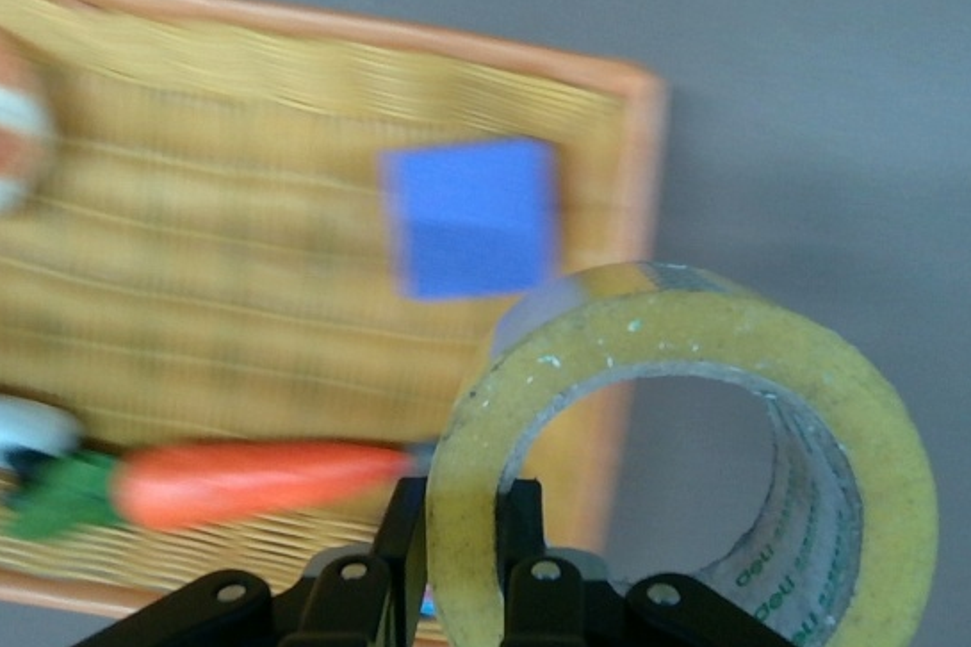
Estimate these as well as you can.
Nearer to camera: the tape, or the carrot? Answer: The tape
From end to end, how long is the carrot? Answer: Roughly 6.0 inches
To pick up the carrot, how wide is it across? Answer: Roughly 1.4 inches
